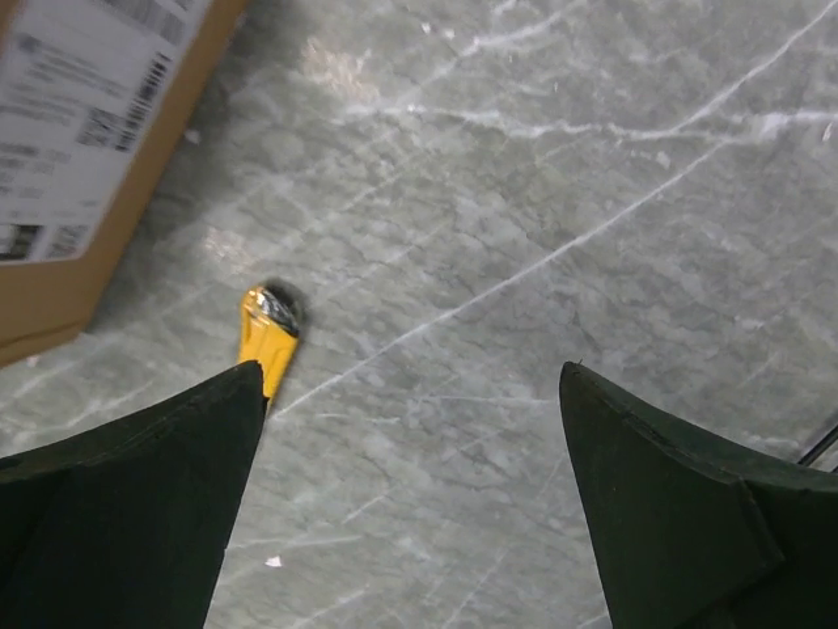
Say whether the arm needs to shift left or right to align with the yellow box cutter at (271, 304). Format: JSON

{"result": "left"}

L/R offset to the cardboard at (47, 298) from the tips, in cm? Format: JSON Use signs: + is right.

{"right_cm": -15.5}

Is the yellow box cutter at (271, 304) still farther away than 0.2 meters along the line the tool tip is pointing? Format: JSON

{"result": false}

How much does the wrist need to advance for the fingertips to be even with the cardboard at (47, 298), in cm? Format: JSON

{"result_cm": 5.9}

